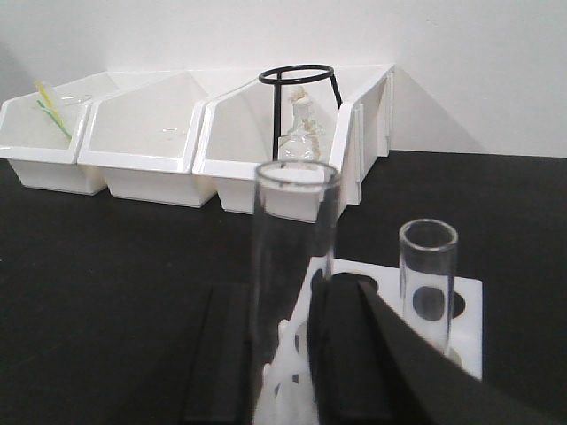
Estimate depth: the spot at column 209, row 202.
498 millimeters
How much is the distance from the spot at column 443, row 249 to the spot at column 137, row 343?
232 millimeters
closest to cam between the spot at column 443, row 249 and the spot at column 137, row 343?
the spot at column 443, row 249
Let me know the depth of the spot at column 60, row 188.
575 millimeters
